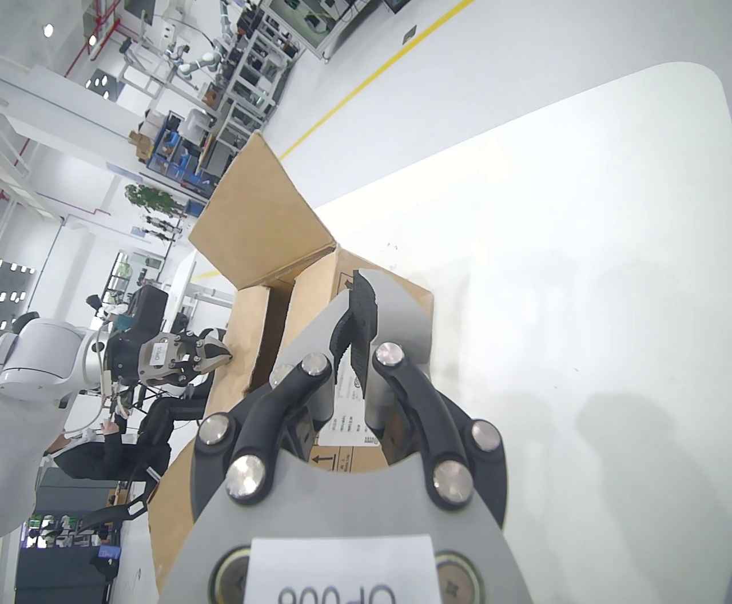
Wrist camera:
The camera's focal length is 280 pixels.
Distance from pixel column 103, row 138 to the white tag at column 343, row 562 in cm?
Around 590 cm, point to point.

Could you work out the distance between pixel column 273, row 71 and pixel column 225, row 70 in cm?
My estimate is 70 cm.

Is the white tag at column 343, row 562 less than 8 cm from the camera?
Yes

